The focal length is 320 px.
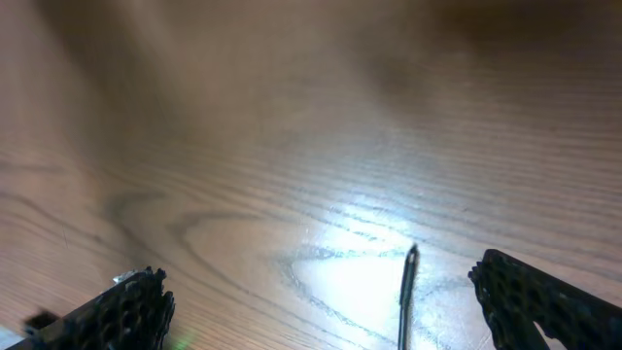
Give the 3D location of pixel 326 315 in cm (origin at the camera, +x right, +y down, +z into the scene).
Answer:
(1.4, 11.1, 24.6)

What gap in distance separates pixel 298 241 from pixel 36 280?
38.3 cm

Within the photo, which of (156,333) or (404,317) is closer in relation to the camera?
(156,333)

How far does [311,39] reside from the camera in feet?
0.710

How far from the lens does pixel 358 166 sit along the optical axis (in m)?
0.218

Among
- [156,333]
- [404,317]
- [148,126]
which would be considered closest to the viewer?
[156,333]

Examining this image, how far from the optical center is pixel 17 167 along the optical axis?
0.374 metres

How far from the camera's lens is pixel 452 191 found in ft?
0.649

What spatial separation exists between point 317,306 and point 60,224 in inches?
12.50

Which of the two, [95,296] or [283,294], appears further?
[95,296]

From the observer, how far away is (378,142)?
0.211 m

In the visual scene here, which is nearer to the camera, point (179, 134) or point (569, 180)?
point (569, 180)

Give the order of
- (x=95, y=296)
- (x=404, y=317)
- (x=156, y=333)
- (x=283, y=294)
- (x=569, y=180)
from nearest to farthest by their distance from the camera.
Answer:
(x=156, y=333) → (x=569, y=180) → (x=404, y=317) → (x=283, y=294) → (x=95, y=296)

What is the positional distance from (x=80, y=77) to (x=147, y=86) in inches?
3.56

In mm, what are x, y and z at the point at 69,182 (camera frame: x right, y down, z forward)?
(-262, 10, 342)

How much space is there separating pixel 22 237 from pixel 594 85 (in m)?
0.576

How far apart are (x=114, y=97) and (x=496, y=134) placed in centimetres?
31.9

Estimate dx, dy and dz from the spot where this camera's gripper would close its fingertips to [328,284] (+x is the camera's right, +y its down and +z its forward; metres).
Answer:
(0.016, 0.050, 0.146)

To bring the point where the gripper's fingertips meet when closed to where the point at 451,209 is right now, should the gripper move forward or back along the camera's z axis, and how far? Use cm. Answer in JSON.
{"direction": "forward", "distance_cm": 10.5}

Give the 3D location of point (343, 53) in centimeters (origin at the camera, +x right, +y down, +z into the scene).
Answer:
(2.4, -8.0, 21.0)

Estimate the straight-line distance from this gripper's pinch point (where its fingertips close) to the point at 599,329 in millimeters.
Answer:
65

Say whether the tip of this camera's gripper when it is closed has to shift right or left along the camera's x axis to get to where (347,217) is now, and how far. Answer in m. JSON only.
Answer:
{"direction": "right", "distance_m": 0.029}

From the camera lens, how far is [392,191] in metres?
0.212

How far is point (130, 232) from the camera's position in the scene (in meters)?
0.318

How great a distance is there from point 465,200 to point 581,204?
59 millimetres

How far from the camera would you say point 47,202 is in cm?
36.4

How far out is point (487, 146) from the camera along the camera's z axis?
0.187 meters
